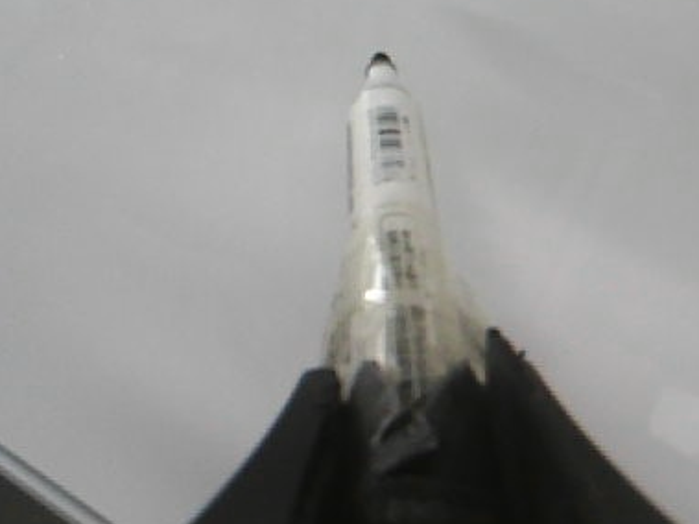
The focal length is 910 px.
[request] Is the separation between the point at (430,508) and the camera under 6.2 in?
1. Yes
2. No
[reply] 1.
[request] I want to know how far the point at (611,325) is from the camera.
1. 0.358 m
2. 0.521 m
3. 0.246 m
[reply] 3.
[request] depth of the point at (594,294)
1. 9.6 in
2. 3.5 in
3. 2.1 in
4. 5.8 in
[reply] 1.
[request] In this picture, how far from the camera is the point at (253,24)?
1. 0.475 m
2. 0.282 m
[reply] 2.
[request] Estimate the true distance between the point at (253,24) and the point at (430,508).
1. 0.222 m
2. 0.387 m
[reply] 1.
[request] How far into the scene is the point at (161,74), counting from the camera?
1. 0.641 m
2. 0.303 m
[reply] 2.
